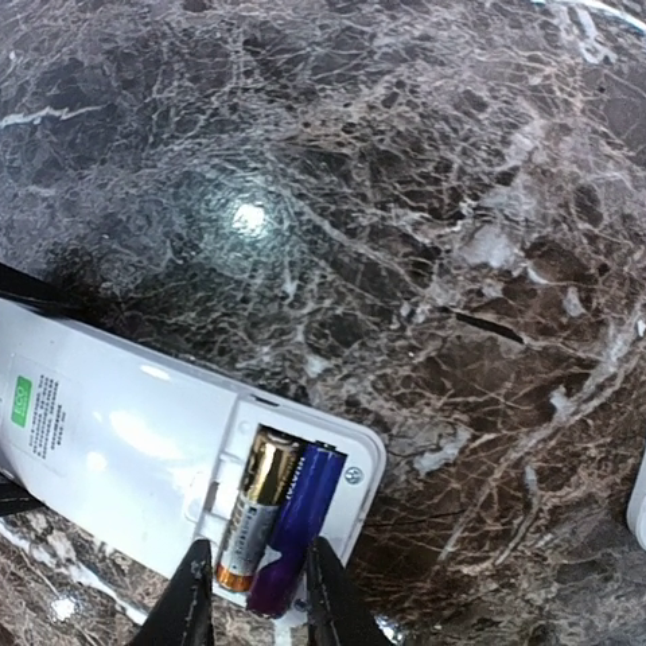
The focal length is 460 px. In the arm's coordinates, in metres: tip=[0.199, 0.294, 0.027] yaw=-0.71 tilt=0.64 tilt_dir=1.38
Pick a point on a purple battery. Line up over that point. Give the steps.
Purple battery: at (299, 524)
Where the gripper would land: (267, 550)
Gap right in the image ≈ 0.008 m
Gap up in the image ≈ 0.007 m
Image right, in the arm's axes = (cos(yaw), sin(yaw)) = (cos(-0.71), sin(-0.71)) = (0.758, -0.652)
Image up, in the arm's axes = (-sin(yaw), cos(yaw)) = (0.652, 0.758)
Move = gap right · image right + gap up · image up = 0.008 · (0.758, -0.652) + 0.007 · (0.652, 0.758) = (0.011, 0.000) m
Goal = tip + move = (0.199, 0.294) + (0.011, 0.000) = (0.210, 0.294) m
Distance to move = √(0.011² + 0.000²) = 0.011 m
Lined up before the move (within 0.02 m)? 0.011 < 0.02, so yes
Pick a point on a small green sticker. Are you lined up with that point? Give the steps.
Small green sticker: at (23, 386)
Where the gripper would land: (267, 550)
Gap right in the image ≈ -0.077 m
Gap up in the image ≈ 0.036 m
Image right, in the arm's axes = (cos(yaw), sin(yaw)) = (cos(-0.71), sin(-0.71)) = (0.758, -0.652)
Image up, in the arm's axes = (-sin(yaw), cos(yaw)) = (0.652, 0.758)
Move = gap right · image right + gap up · image up = -0.077 · (0.758, -0.652) + 0.036 · (0.652, 0.758) = (-0.035, 0.077) m
Goal = tip + move = (0.199, 0.294) + (-0.035, 0.077) = (0.164, 0.371) m
Distance to move = √((-0.035)² + 0.077²) = 0.085 m
Lined up (within 0.02 m)? 0.085 ≥ 0.02, so no
